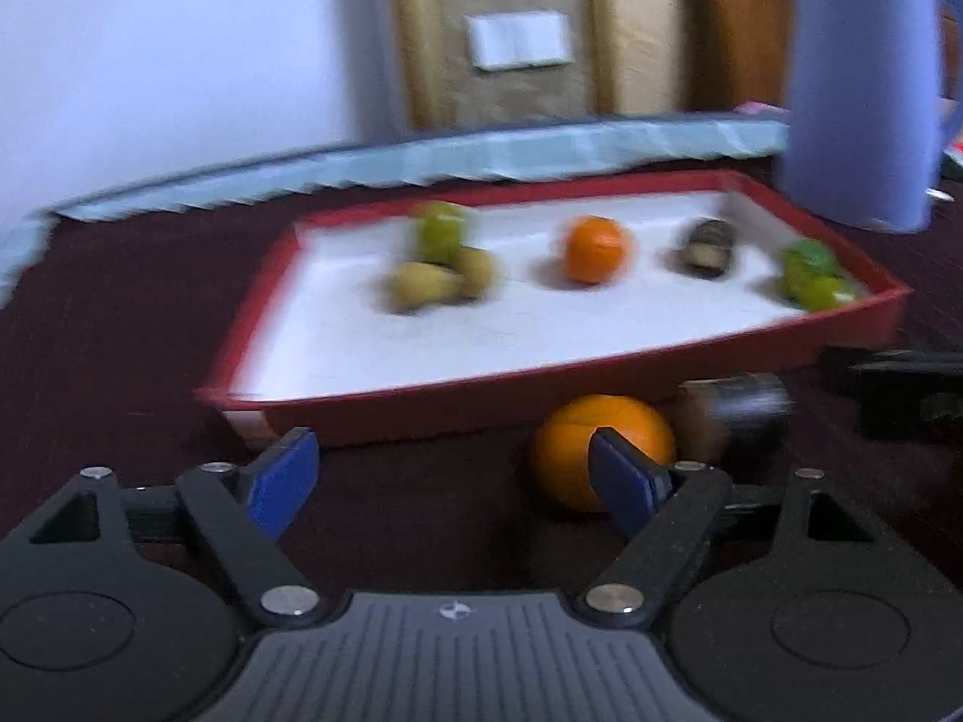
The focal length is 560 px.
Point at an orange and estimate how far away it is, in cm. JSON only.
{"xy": [596, 244], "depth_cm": 29.6}
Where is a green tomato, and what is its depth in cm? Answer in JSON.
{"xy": [440, 220], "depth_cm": 29.6}
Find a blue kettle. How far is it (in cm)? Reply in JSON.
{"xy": [872, 131], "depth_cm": 31.4}
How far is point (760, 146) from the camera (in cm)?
53.1
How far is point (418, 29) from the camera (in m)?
0.811
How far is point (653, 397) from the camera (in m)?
0.218
